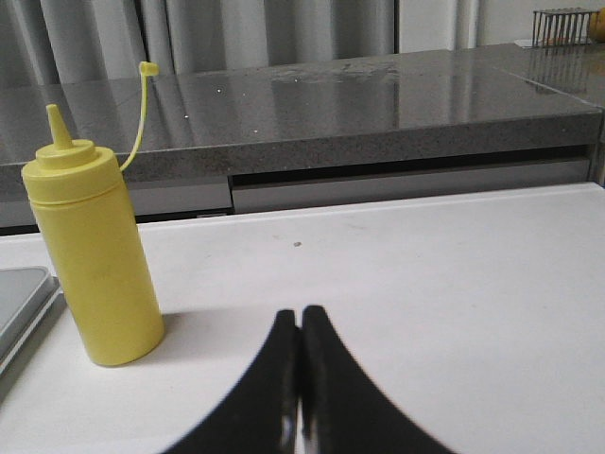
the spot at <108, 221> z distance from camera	32.3 centimetres
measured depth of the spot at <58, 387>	35.8 centimetres
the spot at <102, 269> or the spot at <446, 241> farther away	The spot at <446, 241>
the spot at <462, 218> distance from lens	54.4 centimetres
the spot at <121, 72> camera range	112.7 centimetres
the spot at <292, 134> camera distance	58.0 centimetres
